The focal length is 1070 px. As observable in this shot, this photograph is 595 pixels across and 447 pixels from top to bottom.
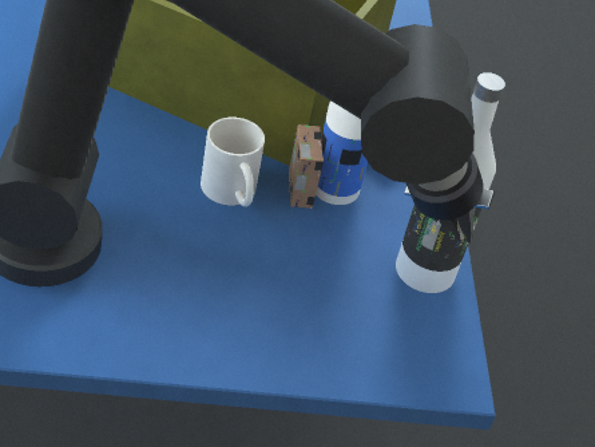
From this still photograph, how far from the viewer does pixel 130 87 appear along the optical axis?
1.48m

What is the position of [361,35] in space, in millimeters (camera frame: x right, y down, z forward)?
(58, -171, 964)

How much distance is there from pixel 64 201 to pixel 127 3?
246 mm

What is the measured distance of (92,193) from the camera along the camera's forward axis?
1345 mm

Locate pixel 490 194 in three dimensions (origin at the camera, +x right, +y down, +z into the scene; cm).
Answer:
(20.2, -3.0, 112.0)

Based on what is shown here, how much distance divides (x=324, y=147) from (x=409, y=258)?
7.12 inches

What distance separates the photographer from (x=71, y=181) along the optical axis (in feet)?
3.80

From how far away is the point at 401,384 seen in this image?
121.3 centimetres

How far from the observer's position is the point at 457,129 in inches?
37.68

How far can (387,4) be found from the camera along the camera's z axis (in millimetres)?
1513

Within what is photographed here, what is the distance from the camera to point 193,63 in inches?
55.08

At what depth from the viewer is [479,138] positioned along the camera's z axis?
116.6 cm

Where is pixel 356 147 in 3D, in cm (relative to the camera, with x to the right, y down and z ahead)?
(7.3, -9.4, 133.0)

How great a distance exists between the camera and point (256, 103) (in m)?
1.40
